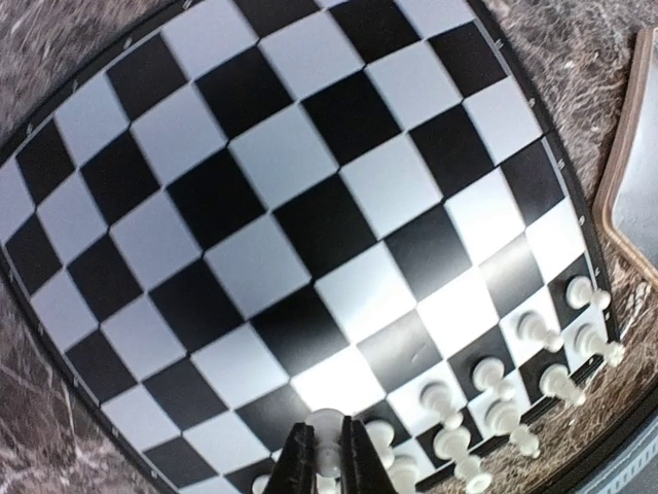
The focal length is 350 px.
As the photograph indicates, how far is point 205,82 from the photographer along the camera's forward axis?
4.98 inches

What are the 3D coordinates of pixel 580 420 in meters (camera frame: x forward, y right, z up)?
(0.184, 0.186, -0.123)

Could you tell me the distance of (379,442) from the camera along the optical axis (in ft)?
0.473

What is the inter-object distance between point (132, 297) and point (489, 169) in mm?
164

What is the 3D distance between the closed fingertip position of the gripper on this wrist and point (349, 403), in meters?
0.059

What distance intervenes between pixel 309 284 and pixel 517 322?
0.102 m

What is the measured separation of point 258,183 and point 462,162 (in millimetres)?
85

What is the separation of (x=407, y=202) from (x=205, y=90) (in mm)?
94

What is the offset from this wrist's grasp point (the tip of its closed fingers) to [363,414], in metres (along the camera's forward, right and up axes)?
(0.057, 0.017, -0.022)

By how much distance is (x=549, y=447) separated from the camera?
0.605 ft

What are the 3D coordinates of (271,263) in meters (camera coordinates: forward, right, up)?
(0.138, -0.019, -0.006)

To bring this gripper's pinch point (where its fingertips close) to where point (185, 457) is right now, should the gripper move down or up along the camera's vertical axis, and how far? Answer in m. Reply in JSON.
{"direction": "down", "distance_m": 0.052}

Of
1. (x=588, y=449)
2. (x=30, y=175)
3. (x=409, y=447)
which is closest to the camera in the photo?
(x=30, y=175)

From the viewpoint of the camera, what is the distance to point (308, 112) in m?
0.131

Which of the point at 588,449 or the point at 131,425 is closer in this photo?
the point at 131,425

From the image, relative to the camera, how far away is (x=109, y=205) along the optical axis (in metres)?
0.130

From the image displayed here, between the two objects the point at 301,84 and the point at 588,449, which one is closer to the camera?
the point at 301,84

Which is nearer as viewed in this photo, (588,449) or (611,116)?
(611,116)

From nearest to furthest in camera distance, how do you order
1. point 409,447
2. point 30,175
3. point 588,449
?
point 30,175 → point 409,447 → point 588,449

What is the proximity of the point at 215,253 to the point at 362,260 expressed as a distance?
0.059m

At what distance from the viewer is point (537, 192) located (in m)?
0.142

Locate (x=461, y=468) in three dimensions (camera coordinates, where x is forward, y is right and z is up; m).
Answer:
(0.130, 0.064, -0.100)

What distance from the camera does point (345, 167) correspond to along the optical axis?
0.135m

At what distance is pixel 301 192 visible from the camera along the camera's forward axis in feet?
0.444

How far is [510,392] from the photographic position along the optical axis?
13.0cm

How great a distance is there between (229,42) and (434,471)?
0.756 ft

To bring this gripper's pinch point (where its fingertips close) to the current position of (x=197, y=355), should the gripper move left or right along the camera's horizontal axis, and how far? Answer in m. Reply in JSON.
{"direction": "left", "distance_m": 0.055}
